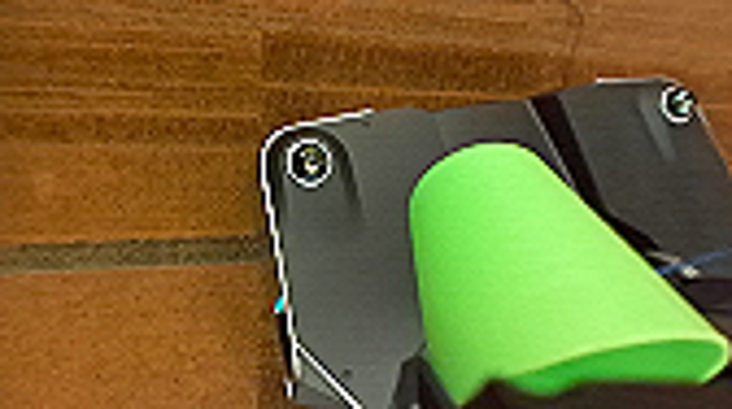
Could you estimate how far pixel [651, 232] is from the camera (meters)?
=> 0.515 meters
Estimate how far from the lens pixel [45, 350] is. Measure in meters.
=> 0.635 meters
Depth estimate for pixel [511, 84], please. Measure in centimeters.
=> 88.7 centimeters
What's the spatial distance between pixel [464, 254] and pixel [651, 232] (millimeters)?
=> 518 millimeters
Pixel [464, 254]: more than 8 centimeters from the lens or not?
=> yep
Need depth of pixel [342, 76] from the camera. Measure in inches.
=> 31.9 inches
